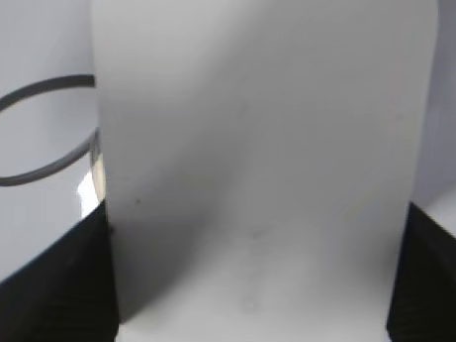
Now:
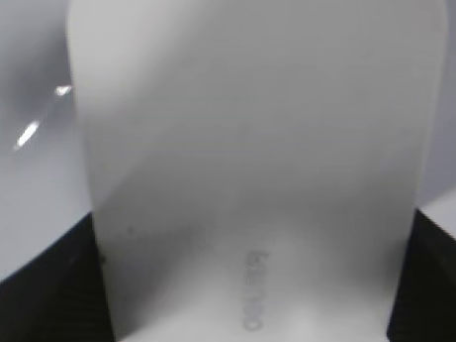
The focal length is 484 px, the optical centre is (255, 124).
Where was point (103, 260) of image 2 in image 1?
on the gripper
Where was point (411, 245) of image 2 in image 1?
on the gripper
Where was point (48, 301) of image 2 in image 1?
on the gripper
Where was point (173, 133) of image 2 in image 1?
out of view
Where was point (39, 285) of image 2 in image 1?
on the gripper
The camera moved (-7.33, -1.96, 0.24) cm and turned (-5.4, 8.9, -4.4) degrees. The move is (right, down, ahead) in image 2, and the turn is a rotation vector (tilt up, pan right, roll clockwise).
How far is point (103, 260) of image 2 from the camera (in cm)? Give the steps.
Same point in image 1: it moves with the camera, so can't triangulate
Depth by eye ≈ 9.7 cm
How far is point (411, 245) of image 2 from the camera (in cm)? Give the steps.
Same point in image 1: it moves with the camera, so can't triangulate
Depth by eye ≈ 9.3 cm
